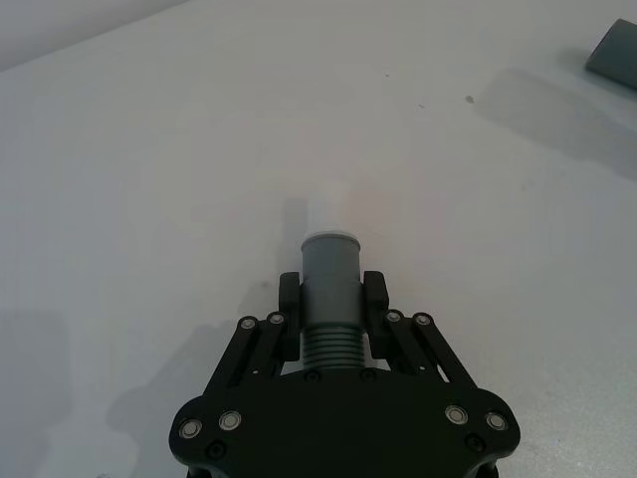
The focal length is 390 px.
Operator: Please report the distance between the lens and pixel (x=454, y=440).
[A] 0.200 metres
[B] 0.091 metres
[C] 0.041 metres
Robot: B
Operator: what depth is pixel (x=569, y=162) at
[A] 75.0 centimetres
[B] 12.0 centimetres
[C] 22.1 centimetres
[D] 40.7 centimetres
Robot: C
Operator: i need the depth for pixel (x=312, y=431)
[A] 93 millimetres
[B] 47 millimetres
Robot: A
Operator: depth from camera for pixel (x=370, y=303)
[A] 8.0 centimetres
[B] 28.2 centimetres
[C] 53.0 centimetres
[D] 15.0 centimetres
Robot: D
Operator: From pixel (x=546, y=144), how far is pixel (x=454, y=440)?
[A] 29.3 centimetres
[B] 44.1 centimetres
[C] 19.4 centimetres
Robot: C
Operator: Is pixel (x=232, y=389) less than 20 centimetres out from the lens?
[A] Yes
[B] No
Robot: A
